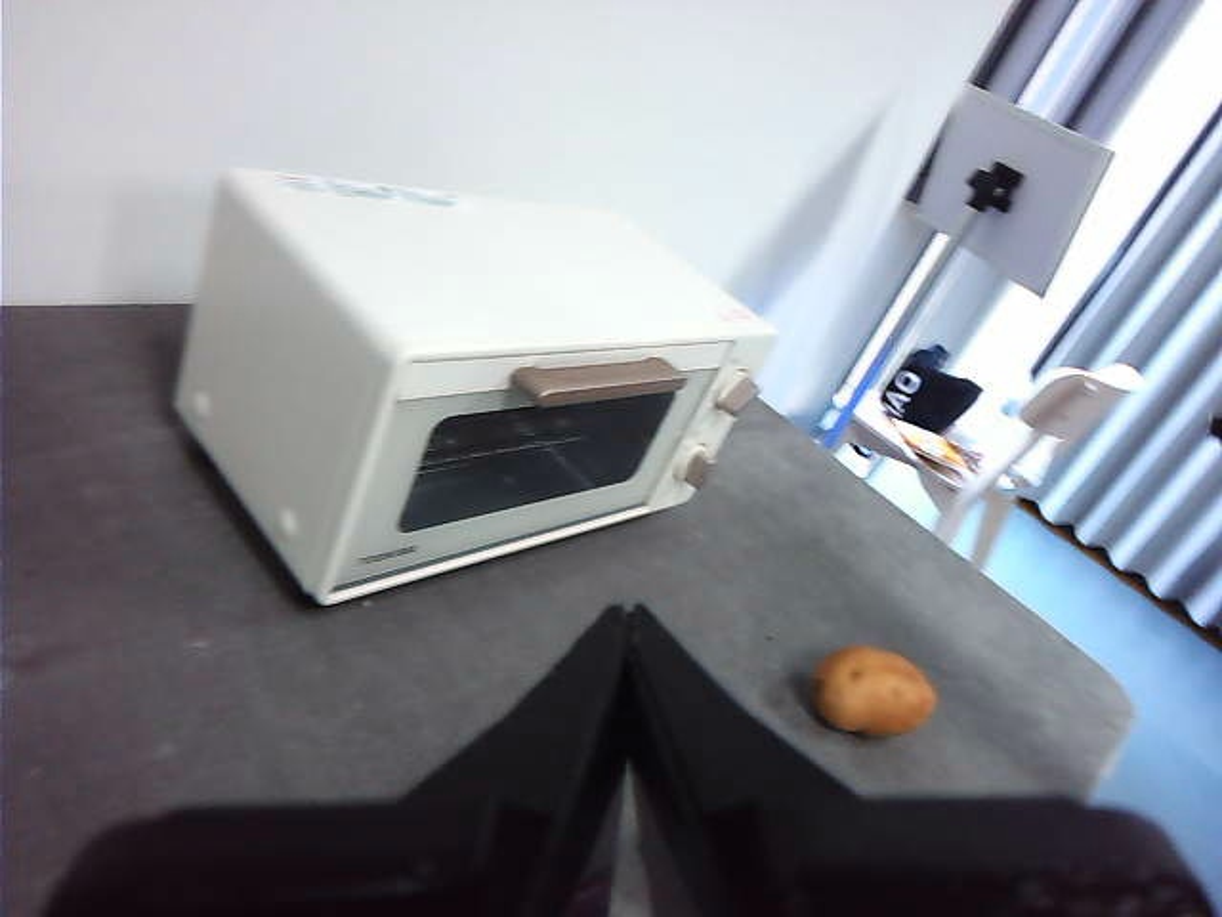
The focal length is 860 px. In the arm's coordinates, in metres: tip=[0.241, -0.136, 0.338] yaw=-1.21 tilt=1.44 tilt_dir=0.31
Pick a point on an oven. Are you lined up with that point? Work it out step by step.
Oven: at (468, 390)
Going straight down, the gripper lands: below the picture
Offset right in the picture ≈ -0.042 m
Offset up in the picture ≈ 0.339 m
Picture right, in the arm's axes = (cos(yaw), sin(yaw)) = (cos(-1.21), sin(-1.21)) = (0.353, -0.936)
Picture up, in the arm's axes = (-sin(yaw), cos(yaw)) = (0.936, 0.353)
Move = offset right · picture right + offset up · picture up = -0.042 · (0.353, -0.936) + 0.339 · (0.936, 0.353) = (0.302, 0.159) m
Target = tip + move = (0.241, -0.136) + (0.302, 0.159) = (0.543, 0.023) m
Distance to move = √(0.302² + 0.159²) = 0.341 m
Lined up (within 0.02 m)? 0.341 ≥ 0.02, so no
